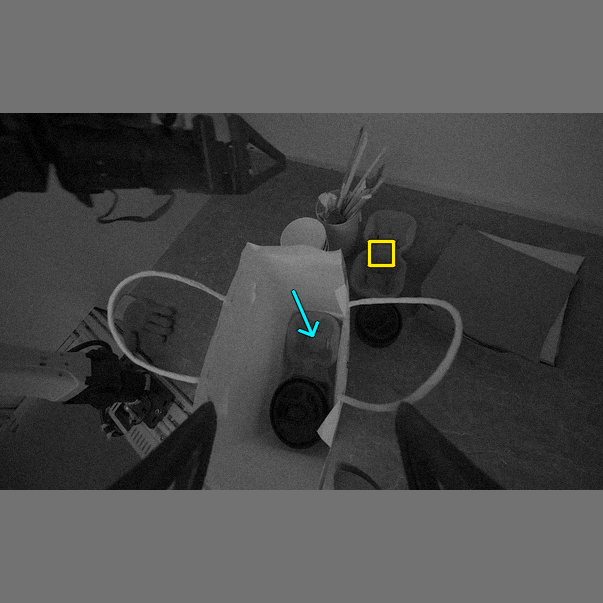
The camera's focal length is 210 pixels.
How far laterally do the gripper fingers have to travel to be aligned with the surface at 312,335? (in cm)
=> right: 2.2 centimeters
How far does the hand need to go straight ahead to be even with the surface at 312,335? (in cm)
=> ~30.8 centimeters
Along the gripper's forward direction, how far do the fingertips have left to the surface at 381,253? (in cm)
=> ~37.9 centimeters
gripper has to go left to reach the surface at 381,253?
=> no
